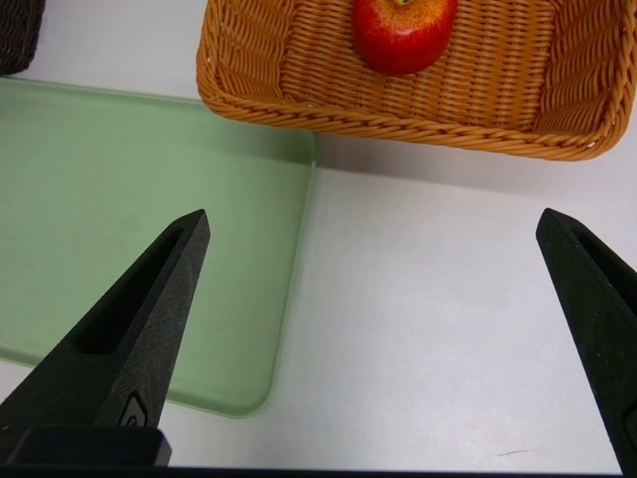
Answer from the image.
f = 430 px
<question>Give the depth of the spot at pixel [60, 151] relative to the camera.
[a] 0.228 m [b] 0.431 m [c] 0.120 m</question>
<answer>[b]</answer>
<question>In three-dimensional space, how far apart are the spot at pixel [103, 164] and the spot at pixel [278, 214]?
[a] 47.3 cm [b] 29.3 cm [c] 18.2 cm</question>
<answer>[c]</answer>
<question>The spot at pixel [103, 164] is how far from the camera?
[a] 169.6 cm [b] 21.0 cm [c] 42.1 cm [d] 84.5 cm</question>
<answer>[c]</answer>
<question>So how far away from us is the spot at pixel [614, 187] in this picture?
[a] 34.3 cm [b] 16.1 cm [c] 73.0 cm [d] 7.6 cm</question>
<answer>[a]</answer>
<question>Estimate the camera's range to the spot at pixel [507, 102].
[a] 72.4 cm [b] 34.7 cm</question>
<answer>[b]</answer>
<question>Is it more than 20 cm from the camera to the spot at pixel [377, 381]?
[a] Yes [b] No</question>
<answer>[a]</answer>
